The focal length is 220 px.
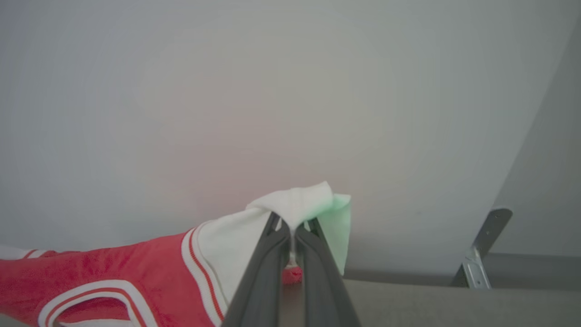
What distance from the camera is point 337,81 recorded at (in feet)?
0.810

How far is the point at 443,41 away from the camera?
0.697 ft

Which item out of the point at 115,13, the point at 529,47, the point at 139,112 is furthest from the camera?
the point at 139,112

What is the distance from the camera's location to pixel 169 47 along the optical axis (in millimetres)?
250

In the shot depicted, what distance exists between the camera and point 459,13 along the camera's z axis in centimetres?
20.0

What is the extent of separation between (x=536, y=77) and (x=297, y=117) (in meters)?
0.259

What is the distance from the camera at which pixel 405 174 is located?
0.312 meters

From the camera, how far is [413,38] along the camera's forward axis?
0.703ft

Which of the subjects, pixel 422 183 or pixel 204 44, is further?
pixel 422 183

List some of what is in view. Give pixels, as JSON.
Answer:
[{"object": "metal bracket", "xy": [482, 250]}]

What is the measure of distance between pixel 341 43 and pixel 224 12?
12.5cm

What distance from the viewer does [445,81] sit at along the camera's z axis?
23.3 cm

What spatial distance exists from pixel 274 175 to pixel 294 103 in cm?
11.7

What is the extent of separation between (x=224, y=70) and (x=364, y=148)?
19.9 centimetres

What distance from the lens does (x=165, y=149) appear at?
33.2cm

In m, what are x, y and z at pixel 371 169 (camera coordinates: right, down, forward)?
(0.114, 0.009, 0.312)

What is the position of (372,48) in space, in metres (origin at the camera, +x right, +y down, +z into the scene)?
(0.084, -0.116, 0.224)

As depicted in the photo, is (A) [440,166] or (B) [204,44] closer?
(B) [204,44]
